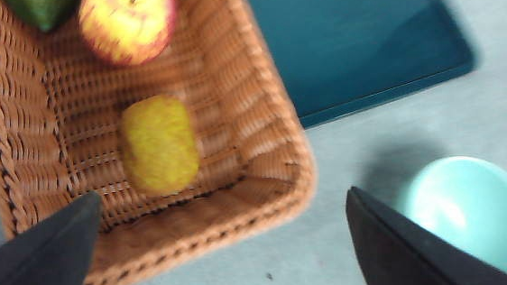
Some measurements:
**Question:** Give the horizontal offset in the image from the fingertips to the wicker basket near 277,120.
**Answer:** Right: 3.7 centimetres

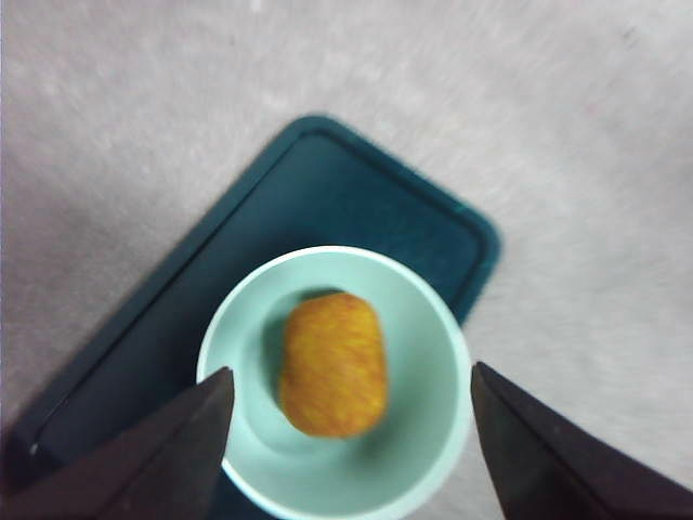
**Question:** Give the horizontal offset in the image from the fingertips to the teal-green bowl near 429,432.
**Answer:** Right: 3.4 centimetres

